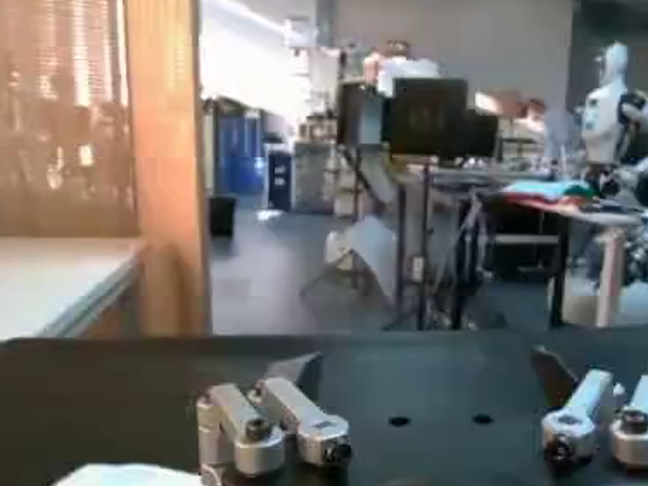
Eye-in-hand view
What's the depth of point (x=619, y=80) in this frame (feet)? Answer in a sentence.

The depth is 9.4 feet.

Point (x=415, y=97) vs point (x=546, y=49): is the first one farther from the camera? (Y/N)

N

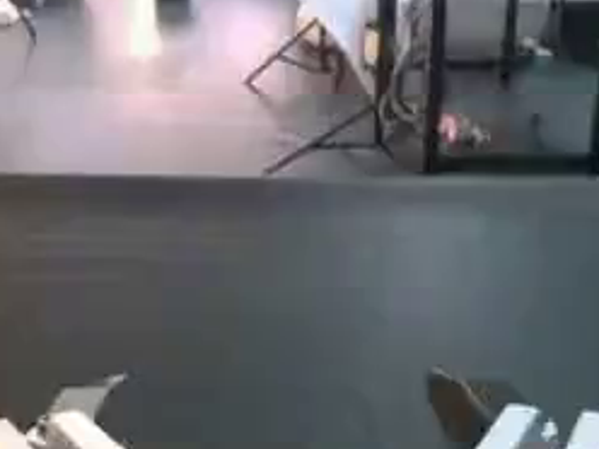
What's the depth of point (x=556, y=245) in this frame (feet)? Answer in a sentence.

The depth is 1.7 feet.

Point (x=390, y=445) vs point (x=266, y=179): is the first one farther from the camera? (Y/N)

N

